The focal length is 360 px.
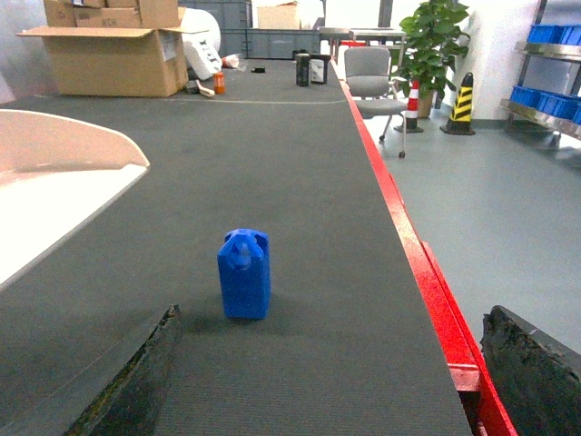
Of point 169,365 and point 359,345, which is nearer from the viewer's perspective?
point 169,365

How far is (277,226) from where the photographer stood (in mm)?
586

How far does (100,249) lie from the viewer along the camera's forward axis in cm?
52.4

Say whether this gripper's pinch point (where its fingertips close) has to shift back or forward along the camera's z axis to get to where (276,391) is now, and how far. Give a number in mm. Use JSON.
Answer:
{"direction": "forward", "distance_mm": 222}

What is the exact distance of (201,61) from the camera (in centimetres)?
183.2

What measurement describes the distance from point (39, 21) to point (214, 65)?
784 millimetres

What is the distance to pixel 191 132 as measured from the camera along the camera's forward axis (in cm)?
105.7

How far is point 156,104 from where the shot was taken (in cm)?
138.3

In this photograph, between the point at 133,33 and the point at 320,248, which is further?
the point at 133,33

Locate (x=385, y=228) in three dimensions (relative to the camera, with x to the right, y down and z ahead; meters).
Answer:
(0.144, 0.003, 0.584)

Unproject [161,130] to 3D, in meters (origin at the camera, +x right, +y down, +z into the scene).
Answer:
(-0.396, -0.284, 1.071)

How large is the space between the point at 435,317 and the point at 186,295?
289 millimetres

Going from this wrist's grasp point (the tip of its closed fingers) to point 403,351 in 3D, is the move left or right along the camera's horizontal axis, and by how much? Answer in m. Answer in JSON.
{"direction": "right", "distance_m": 0.098}

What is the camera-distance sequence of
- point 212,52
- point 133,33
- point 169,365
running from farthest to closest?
point 212,52 → point 133,33 → point 169,365

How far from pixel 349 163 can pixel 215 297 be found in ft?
1.726

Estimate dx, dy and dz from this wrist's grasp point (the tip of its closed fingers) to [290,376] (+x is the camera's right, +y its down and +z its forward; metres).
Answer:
(-0.014, 0.116, 0.235)

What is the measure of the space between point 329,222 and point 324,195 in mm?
108

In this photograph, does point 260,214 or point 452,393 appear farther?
point 260,214

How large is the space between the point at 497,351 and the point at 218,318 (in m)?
0.343

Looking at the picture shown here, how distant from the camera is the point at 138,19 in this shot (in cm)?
135.1

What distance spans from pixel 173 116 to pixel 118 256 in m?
0.829

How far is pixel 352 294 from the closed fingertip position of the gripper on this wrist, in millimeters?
345

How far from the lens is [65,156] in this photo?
14.26 inches

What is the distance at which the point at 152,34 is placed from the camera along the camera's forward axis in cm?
137.2

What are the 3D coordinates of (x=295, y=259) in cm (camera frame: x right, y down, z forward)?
(0.0, 4.6, 50.4)

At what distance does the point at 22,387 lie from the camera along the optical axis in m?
0.327

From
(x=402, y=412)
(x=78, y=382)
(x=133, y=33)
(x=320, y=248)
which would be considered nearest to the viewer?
(x=78, y=382)
